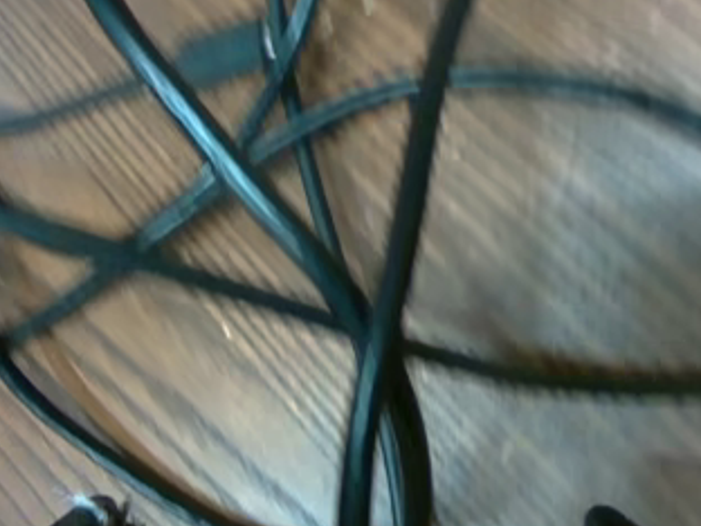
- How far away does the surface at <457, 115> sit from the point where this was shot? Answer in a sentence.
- From the look of it, the surface at <457, 115> is 148 mm from the camera.
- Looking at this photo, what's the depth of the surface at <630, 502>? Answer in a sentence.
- The camera sees the surface at <630, 502> at a depth of 130 mm.
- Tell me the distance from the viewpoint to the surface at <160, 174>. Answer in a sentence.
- The camera is separated from the surface at <160, 174> by 181 mm.
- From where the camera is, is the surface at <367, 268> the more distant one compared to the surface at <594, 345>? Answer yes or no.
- yes
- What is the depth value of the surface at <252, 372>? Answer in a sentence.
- Looking through the camera, the surface at <252, 372> is about 166 mm away.
